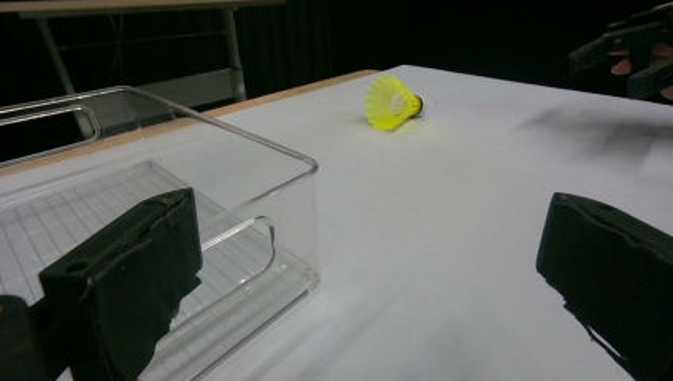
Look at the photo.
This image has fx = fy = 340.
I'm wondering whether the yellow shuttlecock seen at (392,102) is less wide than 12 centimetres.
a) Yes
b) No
a)
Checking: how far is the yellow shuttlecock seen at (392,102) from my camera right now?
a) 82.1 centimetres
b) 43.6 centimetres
b)
